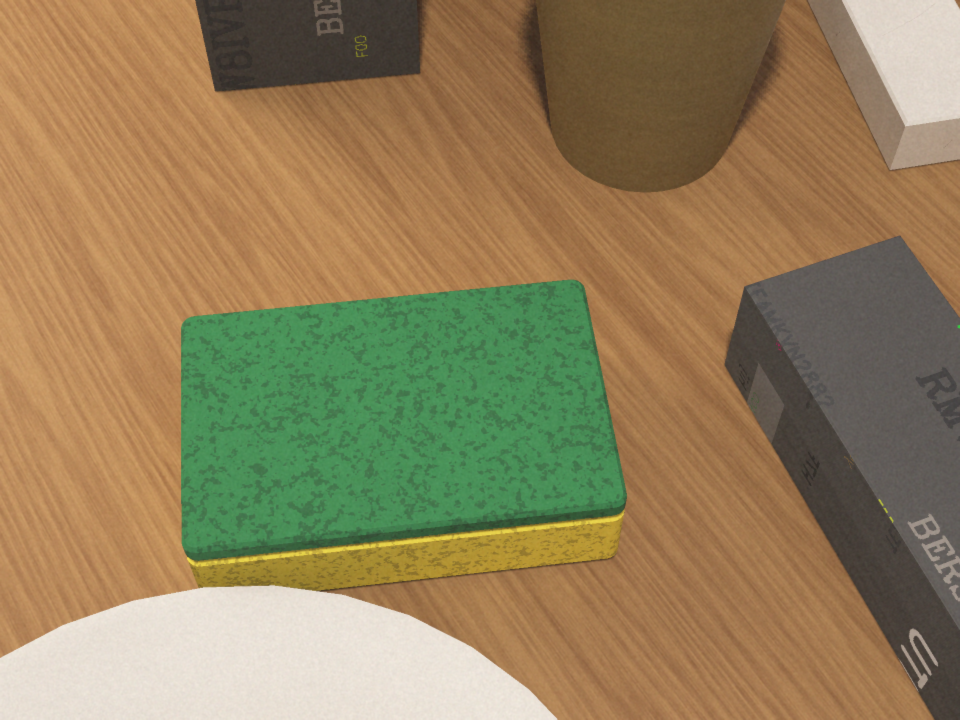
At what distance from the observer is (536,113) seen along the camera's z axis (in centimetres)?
44.7

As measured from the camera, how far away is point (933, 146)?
1.399 ft

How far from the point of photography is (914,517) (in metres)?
0.323

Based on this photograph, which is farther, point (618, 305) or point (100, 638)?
point (618, 305)

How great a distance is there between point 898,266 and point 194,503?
0.188m

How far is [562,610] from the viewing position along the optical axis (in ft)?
1.150

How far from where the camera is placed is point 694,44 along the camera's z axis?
1.206ft

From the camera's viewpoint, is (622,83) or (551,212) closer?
(622,83)

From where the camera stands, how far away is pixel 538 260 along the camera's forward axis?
0.413 metres

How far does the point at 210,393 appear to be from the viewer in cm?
35.1

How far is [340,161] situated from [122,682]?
0.180m

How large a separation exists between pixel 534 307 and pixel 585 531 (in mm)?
61

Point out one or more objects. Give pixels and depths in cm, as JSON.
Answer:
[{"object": "sponge", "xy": [396, 439], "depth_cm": 34.4}]

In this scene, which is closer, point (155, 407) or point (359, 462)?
point (359, 462)

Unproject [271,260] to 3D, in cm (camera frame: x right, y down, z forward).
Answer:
(-6.1, -2.9, 41.3)

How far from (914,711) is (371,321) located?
165 millimetres

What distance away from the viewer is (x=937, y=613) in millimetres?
316

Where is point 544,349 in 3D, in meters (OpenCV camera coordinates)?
(0.016, -0.003, 0.359)
